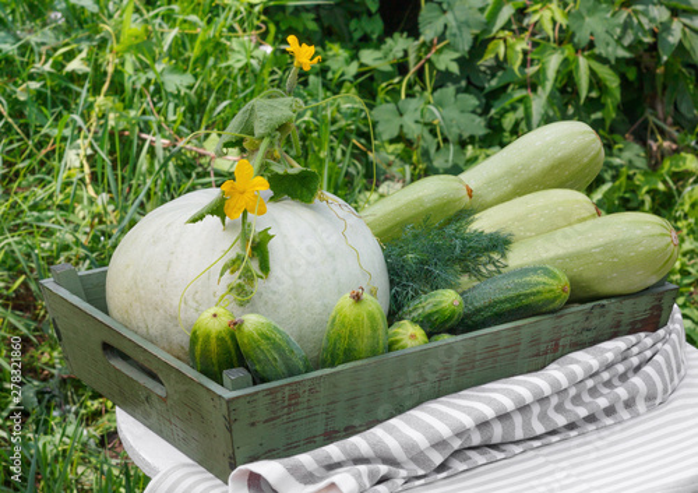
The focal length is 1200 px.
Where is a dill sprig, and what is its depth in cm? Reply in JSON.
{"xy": [441, 257], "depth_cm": 124.0}
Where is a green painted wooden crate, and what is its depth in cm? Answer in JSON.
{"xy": [310, 393], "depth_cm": 103.3}
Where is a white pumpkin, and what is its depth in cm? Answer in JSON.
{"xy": [277, 295], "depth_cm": 107.2}
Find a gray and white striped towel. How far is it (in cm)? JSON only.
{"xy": [494, 433], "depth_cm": 108.3}
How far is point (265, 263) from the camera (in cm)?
106.1
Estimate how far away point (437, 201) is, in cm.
130.9
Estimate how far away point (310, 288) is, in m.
1.084
